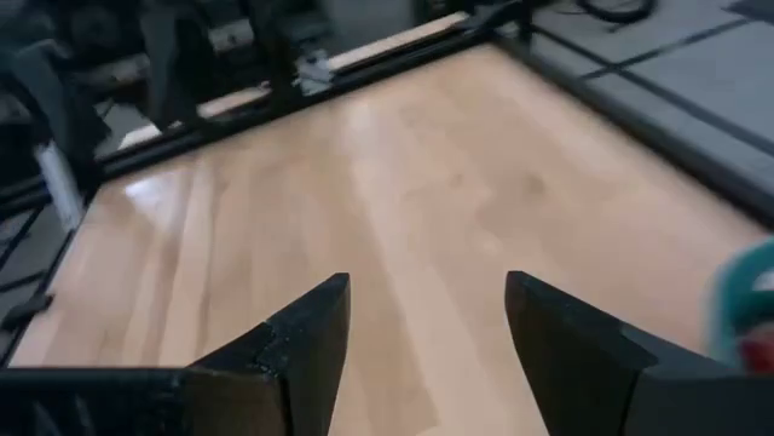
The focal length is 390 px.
side offset from the jaws to the teal basket at pixel (743, 304)	0.17 metres to the right.
Up/down (gripper camera) from the gripper axis to the teal basket at pixel (743, 304)	Down.
the teal basket at pixel (743, 304) approach depth from fingertips	0.07 metres.
